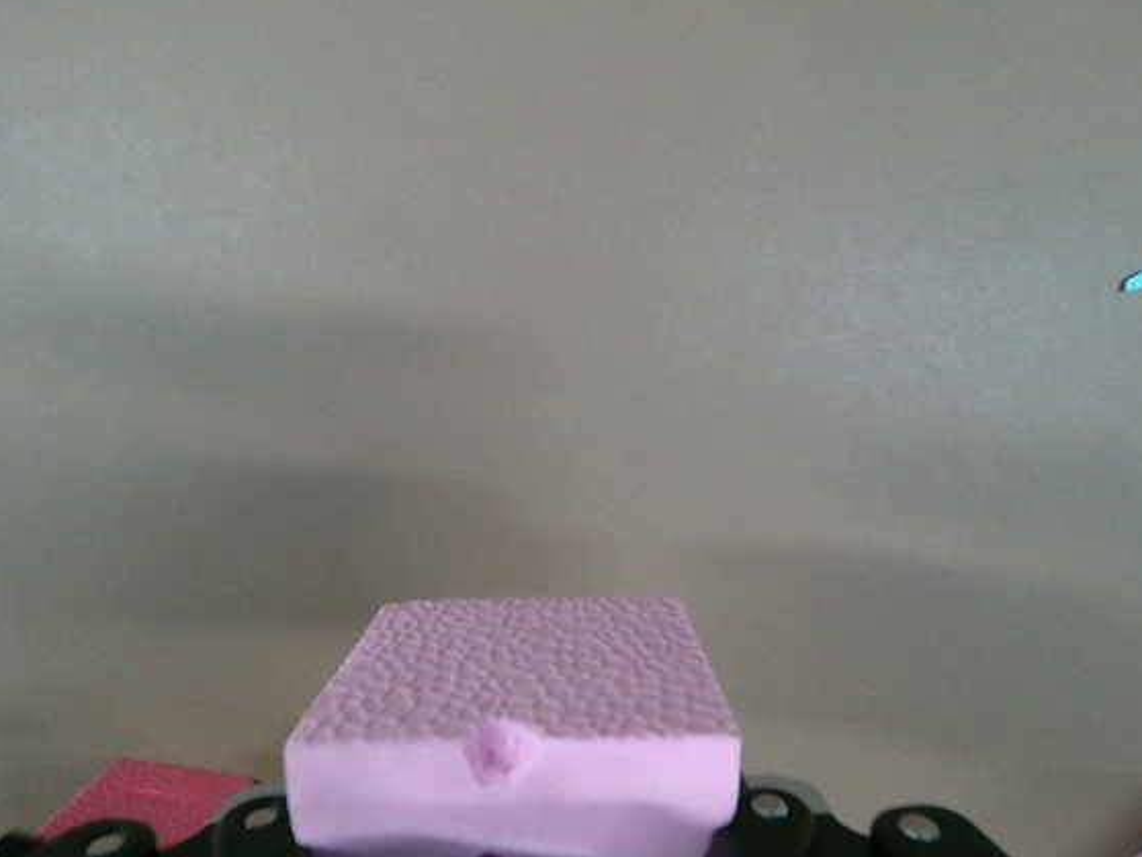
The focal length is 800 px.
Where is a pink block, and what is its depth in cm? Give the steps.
Pixel: (561, 729)
Edges: (293, 735), (737, 735)
Apparent span = 737 − 293 = 444 px
True span ≈ 6.0 cm
Distance = focal length × true span / apparent span = 800 × 6.0 / 444 = 10.8 cm
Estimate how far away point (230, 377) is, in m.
0.312
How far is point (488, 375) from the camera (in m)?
0.309
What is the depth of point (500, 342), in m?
0.307
